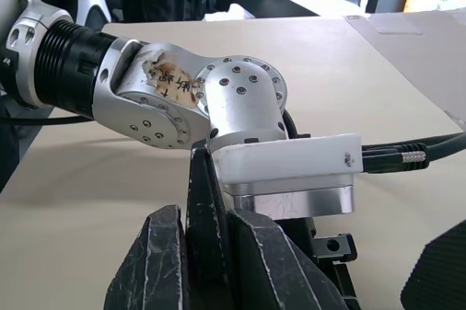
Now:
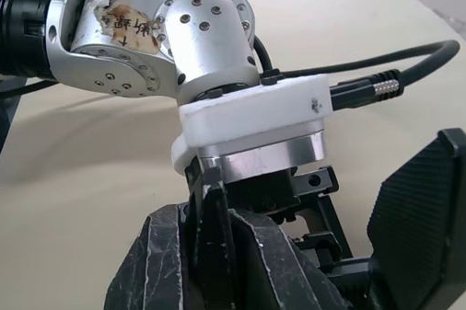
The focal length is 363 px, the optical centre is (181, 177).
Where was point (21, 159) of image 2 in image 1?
[32, 183]
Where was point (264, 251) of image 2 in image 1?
on the gripper
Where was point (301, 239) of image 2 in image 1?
hidden
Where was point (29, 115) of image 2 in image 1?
[47, 145]
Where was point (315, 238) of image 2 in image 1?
hidden
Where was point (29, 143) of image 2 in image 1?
[43, 169]
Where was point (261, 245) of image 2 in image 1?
on the gripper
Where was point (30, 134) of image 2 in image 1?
[46, 162]
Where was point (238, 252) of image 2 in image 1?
on the gripper
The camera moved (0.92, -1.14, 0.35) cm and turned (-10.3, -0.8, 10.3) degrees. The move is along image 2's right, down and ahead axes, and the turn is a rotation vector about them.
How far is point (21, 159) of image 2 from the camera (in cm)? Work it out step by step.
Match in image 1: (32, 183)
Lens distortion: small
Corrected for the turn = (32, 183) rotated by (10.3, 0.8, -10.3) degrees = (35, 144)
Shift in y = 144 - 159 = -15 px
Pixels from centre = 144 - 177 = -33 px
Depth = (focal length * move down - pixels from centre * move ahead) / shift = (363 * (-1.14) - (-33) * 0.35) / (-15) = (-413.82 - (-11.55)) / (-15) = -402.27 / (-15) = 26.8 cm
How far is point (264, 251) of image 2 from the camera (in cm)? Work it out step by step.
Match in image 1: it moves with the camera, so can't triangulate
Depth by eye: about 7.2 cm
